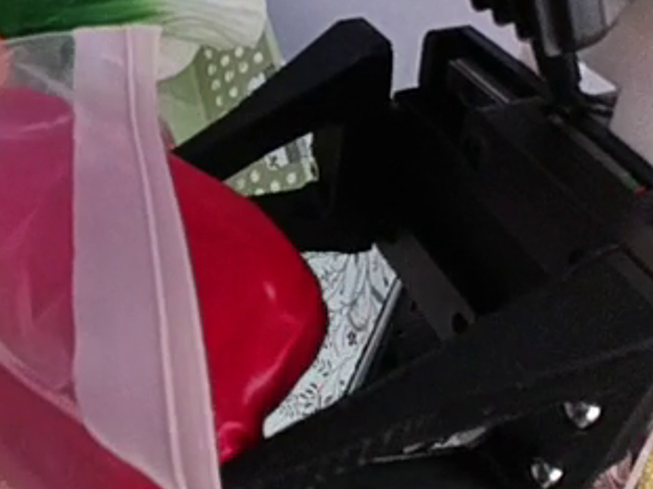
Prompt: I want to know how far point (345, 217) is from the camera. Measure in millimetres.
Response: About 201 millimetres.

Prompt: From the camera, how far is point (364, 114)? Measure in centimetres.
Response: Looks like 18 centimetres.

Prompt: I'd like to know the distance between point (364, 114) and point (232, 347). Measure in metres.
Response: 0.09 metres or so.

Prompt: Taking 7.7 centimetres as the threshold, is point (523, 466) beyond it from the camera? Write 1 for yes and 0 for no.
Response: 1

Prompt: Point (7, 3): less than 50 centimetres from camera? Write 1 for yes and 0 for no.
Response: 1

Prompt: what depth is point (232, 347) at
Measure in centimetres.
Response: I'd estimate 12 centimetres.

